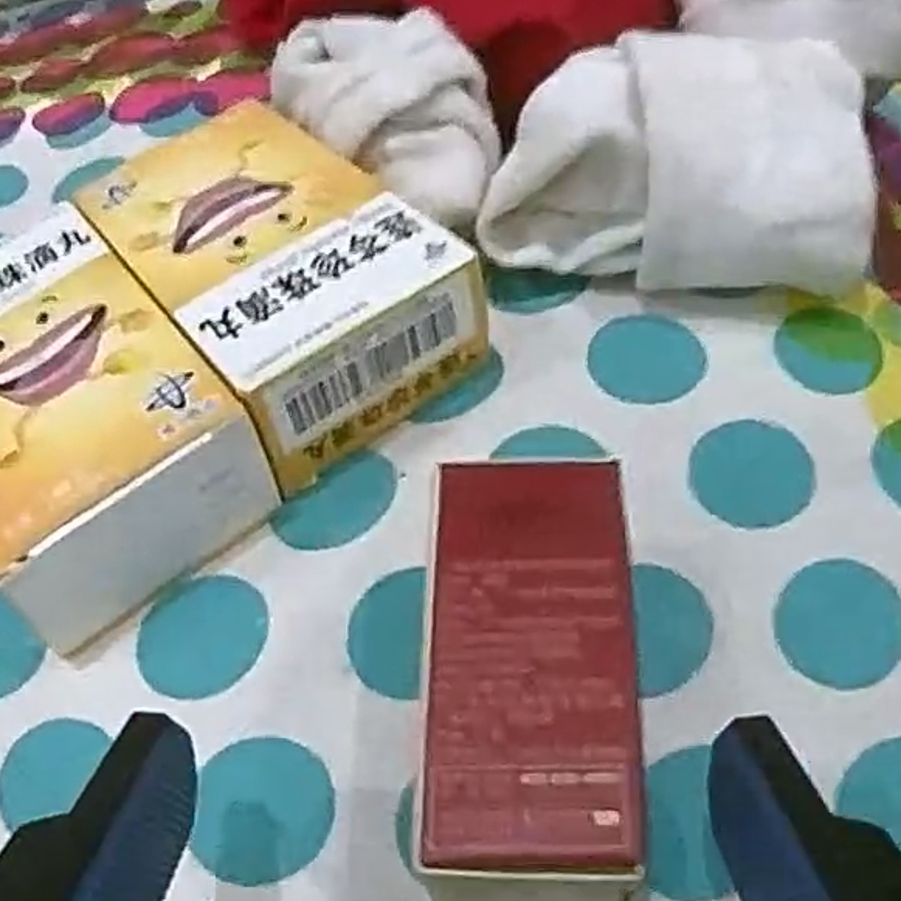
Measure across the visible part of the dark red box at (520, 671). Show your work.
Physical size ≈ 2.8 cm
Endpoints: (424, 667), (639, 678)
Size in pixels = sqrt((639 - 424)^2 + (678 - 667)^2) = 215 px
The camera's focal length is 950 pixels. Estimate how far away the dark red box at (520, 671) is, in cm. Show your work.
Distance from the camera = focal length * physical size / size in pixels = 950 * 2.8 / 215 = 12.4 cm
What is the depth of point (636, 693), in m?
0.116
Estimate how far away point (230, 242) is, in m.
0.177
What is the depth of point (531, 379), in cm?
18.8
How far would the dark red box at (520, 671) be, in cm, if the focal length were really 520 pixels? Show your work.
Distance from the camera = focal length * physical size / size in pixels = 520 * 2.8 / 215 = 6.8 cm
